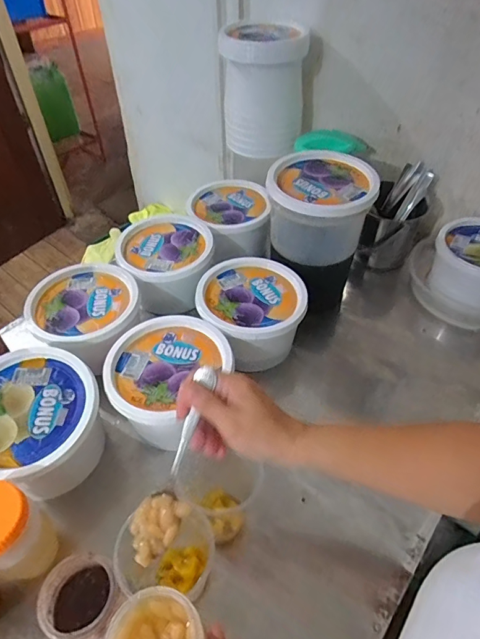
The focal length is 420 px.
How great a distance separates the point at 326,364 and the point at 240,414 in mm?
415

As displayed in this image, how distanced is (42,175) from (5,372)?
2.258 m

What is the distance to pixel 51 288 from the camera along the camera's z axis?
2.284 ft

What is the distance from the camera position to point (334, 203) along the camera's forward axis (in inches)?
25.42

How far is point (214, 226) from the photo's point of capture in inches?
31.76

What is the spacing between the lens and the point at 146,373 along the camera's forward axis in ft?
1.888

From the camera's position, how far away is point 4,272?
92.99 inches

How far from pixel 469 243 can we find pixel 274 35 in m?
0.572

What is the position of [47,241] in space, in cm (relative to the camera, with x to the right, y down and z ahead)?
(-118.6, -47.9, 260.9)

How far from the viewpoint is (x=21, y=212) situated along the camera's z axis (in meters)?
2.385

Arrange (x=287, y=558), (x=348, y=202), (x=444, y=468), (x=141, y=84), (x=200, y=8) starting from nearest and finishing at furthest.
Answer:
(x=444, y=468) → (x=287, y=558) → (x=348, y=202) → (x=200, y=8) → (x=141, y=84)

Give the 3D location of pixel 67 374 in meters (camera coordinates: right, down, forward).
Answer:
(-0.228, 0.072, 0.558)

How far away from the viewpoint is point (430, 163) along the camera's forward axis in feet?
3.076

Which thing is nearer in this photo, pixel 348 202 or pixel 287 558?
pixel 287 558

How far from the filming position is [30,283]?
7.634ft

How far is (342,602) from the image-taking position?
1.603 feet

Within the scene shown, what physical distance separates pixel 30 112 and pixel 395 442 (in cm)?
255.5

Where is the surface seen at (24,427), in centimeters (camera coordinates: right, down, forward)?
(-26.3, 13.2, 51.5)

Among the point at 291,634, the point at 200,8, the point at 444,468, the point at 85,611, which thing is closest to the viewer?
the point at 444,468

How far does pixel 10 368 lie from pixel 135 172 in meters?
1.321

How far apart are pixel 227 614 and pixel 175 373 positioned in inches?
11.18

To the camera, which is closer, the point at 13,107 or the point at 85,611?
the point at 85,611

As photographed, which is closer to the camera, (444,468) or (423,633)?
(423,633)
